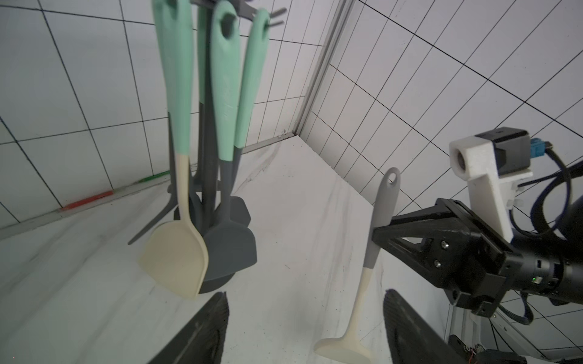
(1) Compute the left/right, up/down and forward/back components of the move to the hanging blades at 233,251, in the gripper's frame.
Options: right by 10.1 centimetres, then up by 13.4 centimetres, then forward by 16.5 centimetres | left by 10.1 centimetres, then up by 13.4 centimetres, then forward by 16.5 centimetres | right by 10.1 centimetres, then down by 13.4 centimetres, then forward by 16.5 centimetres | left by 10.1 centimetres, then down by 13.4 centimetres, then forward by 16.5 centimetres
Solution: left by 10.1 centimetres, then down by 13.4 centimetres, then forward by 16.5 centimetres
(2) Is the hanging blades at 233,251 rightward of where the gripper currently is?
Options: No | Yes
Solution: No
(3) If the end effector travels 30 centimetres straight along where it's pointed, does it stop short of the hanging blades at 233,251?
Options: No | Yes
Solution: No
